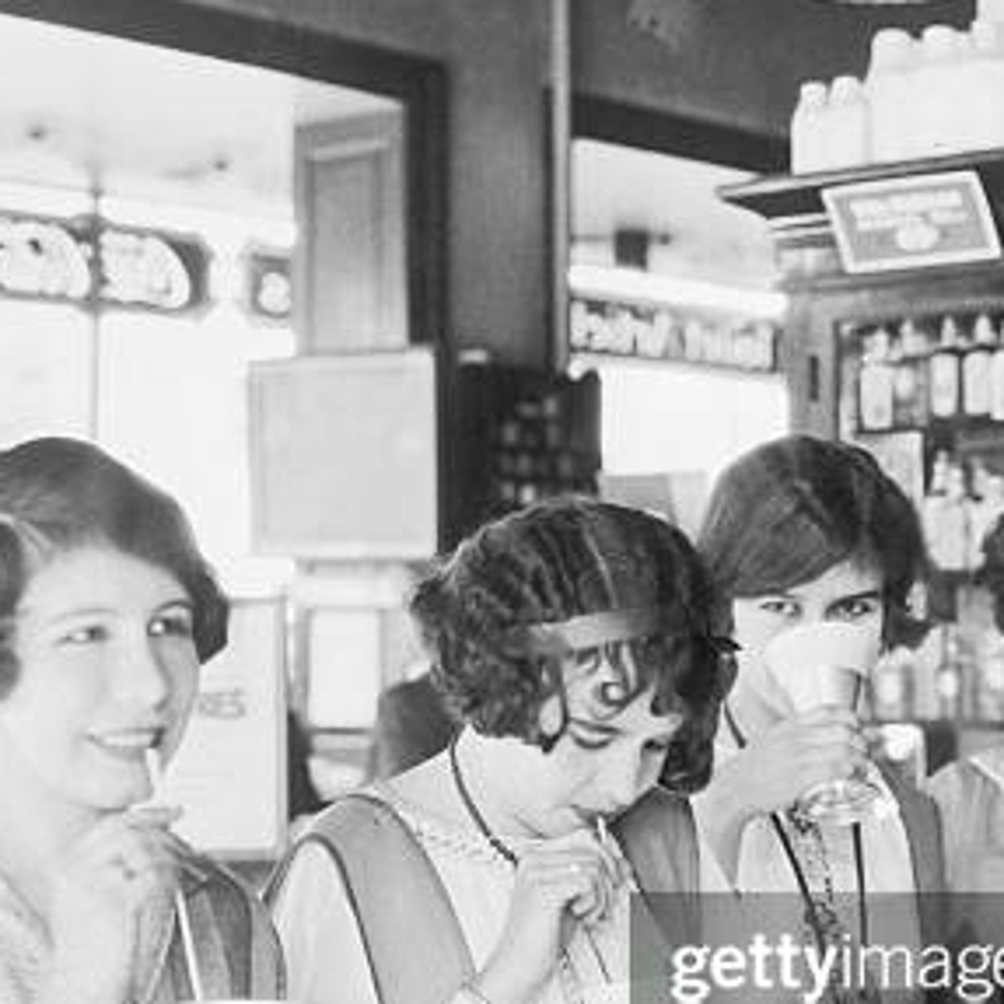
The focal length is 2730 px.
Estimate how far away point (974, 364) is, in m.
3.60
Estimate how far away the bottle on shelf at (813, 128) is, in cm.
336.1
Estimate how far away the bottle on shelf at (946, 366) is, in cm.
356.6
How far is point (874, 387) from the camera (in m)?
3.42
